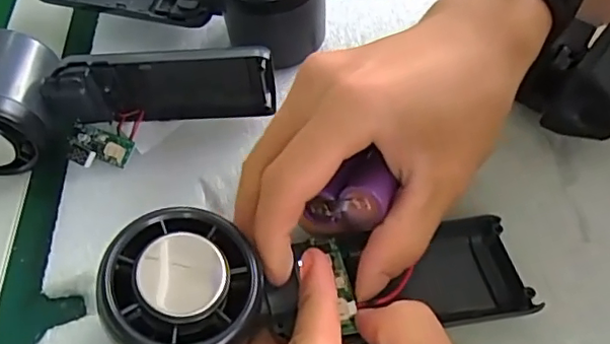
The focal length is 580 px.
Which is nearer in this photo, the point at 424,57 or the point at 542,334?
the point at 424,57

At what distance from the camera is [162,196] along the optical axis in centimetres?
27.4

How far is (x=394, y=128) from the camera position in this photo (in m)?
0.203

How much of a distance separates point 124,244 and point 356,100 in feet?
0.308

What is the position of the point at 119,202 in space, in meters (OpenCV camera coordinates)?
(-0.089, 0.014, 0.269)

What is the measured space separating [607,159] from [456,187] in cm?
10.6

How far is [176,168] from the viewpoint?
281mm

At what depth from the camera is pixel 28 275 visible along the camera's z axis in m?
0.259

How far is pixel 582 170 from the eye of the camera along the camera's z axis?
11.13 inches

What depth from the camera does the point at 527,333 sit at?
0.820 feet

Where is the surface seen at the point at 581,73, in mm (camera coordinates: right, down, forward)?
(117, -43, 259)

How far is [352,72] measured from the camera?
0.674ft

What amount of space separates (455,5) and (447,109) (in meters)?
0.064

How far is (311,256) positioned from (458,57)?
0.093m

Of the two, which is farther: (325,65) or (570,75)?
(570,75)

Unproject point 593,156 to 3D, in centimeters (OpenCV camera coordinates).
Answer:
(13.2, -0.8, 28.5)

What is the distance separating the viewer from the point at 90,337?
0.764 feet

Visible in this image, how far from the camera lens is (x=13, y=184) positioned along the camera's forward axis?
10.98 inches

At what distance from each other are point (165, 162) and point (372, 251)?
0.387 ft

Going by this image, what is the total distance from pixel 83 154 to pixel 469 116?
0.175m

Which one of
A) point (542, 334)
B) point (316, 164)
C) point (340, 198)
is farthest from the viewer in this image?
point (542, 334)

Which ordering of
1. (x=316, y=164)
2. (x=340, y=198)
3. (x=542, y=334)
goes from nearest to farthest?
(x=316, y=164)
(x=340, y=198)
(x=542, y=334)

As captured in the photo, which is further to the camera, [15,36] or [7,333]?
[15,36]
